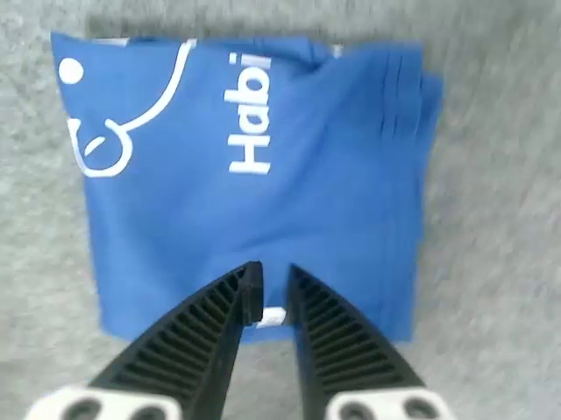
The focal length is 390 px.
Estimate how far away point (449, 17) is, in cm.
19.3
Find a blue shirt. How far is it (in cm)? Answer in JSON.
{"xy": [255, 175], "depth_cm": 19.5}
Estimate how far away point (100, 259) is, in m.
0.203
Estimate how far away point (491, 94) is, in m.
0.204
